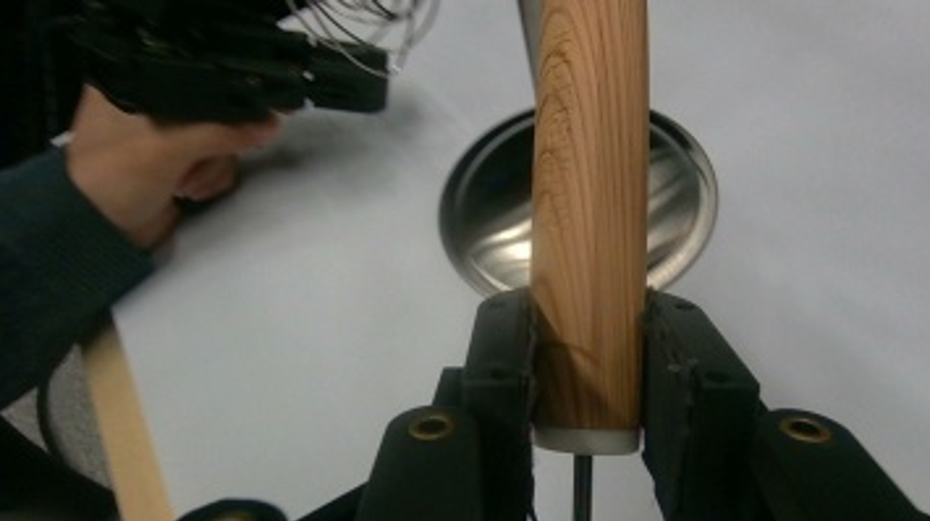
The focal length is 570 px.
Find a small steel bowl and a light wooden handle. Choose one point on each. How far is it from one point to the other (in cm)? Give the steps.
Small steel bowl: pixel (488, 189), depth ≈ 31.6 cm
Light wooden handle: pixel (593, 61), depth ≈ 10.5 cm
Offset in the image plane ≈ 4.0 cm
Depth offset = 31.6 - 10.5 = 21.1 cm
Distance = √(offset in the image plane² + depth offset²) = √(4.0² + 21.1²) = 21.5 cm
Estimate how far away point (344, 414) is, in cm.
26.8
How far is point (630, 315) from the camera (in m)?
0.100
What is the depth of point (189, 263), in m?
0.333
